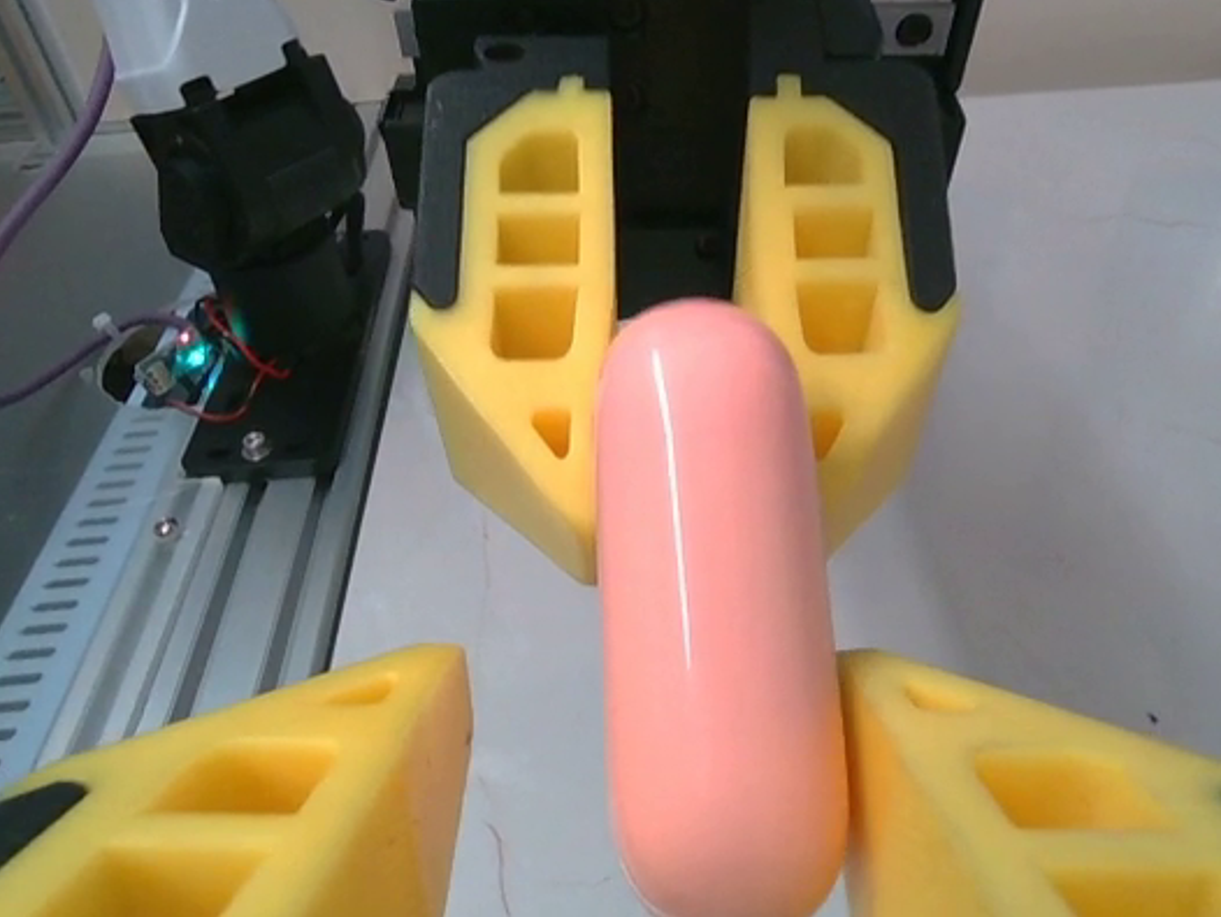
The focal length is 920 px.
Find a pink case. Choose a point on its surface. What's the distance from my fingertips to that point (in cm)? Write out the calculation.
Where the fingertips would meet: pixel (649, 690), depth ≈ 9.4 cm
Pink case: pixel (720, 653), depth ≈ 7.3 cm
Forward = object depth - fingertip depth = 7.3 - 9.4 = -2.1 cm
Right of the fingertips ≈ 0.5 cm
Down from the fingertips ≈ -1.1 cm
Total distance = √(forward² + right² + down²) = √((-2.1)² + 0.5² + (-1.1)²) = 2.4 cm
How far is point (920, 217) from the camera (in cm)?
11.7
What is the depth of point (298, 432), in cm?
41.8
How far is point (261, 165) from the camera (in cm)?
38.5
